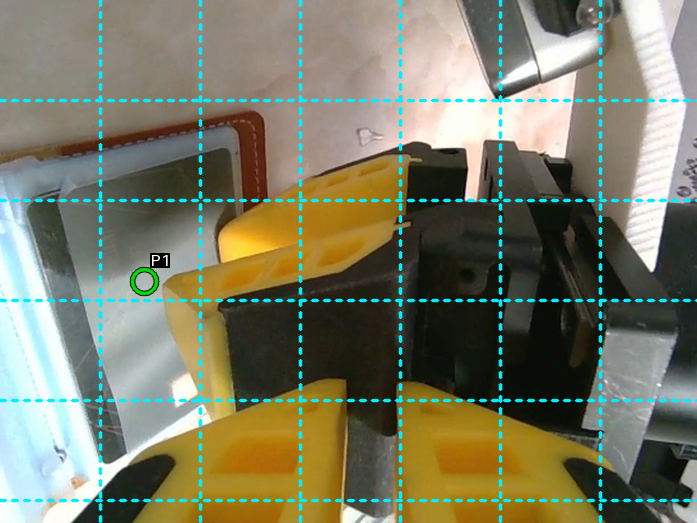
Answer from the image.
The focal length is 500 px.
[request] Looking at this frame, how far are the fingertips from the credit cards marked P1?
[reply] 0.075 meters
